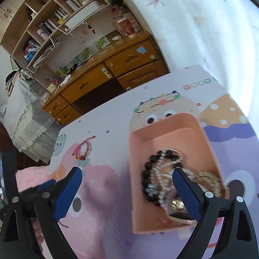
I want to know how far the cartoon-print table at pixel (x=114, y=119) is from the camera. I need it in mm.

377mm.

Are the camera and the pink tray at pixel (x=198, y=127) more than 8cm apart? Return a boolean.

True

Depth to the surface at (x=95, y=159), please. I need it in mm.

326mm.

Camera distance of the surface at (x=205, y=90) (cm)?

26.3cm.

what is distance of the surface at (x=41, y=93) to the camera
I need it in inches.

44.7in.

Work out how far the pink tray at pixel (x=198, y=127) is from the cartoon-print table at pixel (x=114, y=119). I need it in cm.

25.0cm.

